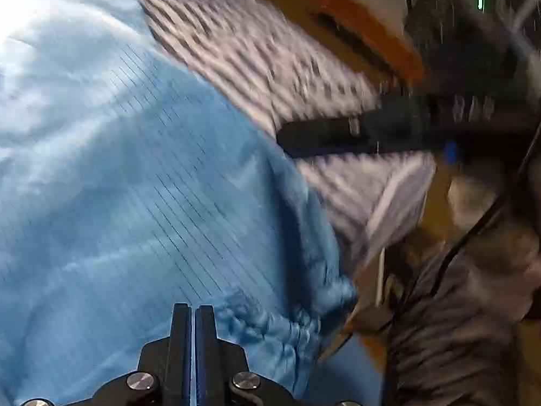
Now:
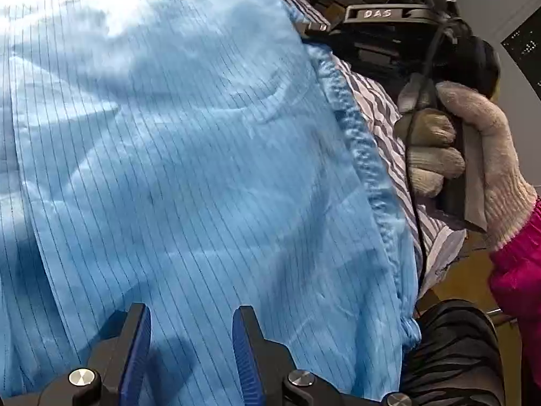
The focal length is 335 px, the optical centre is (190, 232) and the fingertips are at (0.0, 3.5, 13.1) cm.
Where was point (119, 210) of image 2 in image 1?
[22, 243]
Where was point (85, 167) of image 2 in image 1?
out of view
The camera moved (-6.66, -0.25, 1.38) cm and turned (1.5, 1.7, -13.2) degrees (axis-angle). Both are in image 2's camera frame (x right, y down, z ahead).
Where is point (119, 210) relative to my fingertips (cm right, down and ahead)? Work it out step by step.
In image 1: (22, 243)
Lens distortion: too large to triangulate
Estimated depth ≈ 14.3 cm
Right of the camera = (x − centre x) × depth / focal length = (119 − 190) × 14.3 / 335 = -3.0 cm
Down from the camera = (y − centre y) × depth / focal length = (210 − 232) × 14.3 / 335 = -0.9 cm
From the fingertips = (right, down, depth) − fingertips = (-3.0, -0.9, 14.3) − (0.0, 3.5, 13.1) = (-3.0, -4.4, 1.2) cm
Between the fingers? no
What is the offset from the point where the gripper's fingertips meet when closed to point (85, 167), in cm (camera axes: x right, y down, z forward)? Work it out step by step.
In image 1: out of view, so can't triangulate
Estimated depth ≈ 14.4 cm
Right of the camera ≈ -4.7 cm
Down from the camera ≈ -2.9 cm
From the fingertips = (right, down, depth) − fingertips = (-4.7, -2.9, 14.4) − (0.0, 3.5, 13.1) = (-4.7, -6.4, 1.3) cm
Between the fingers? no
